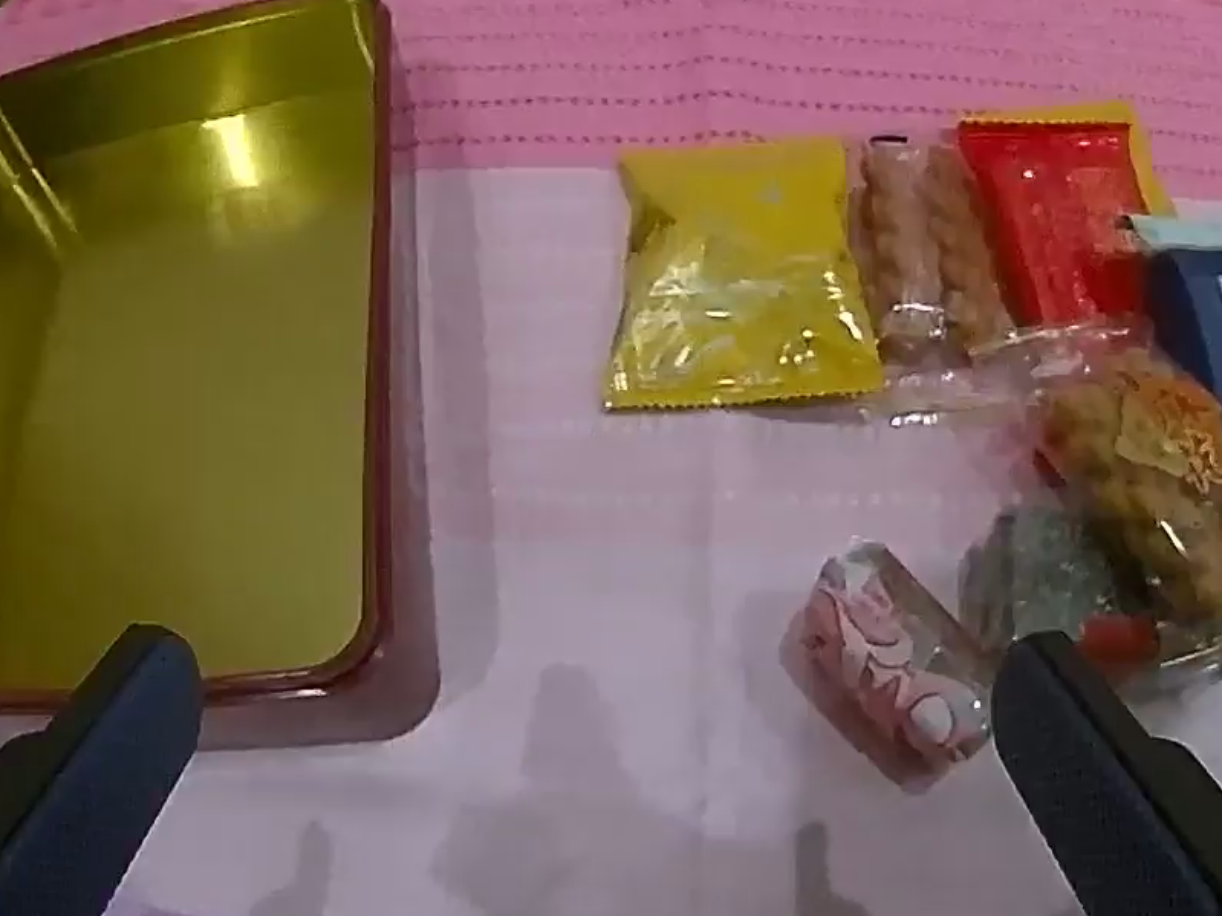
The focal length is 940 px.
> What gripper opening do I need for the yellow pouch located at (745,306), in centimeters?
6.4 centimeters
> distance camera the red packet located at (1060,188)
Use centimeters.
25.3 centimeters
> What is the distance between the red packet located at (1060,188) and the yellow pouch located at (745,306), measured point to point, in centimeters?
10.5 centimeters
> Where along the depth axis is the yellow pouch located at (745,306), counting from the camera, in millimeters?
253 millimeters
